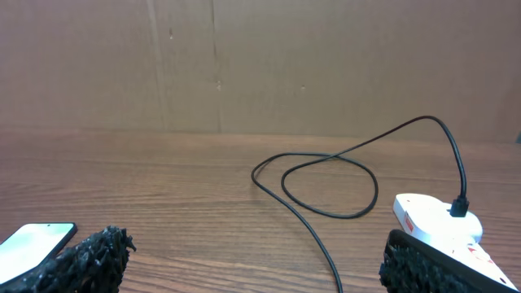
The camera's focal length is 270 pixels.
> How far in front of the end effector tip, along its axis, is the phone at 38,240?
17.6 cm
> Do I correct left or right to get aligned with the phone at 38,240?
Left
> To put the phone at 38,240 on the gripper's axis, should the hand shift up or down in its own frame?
Down
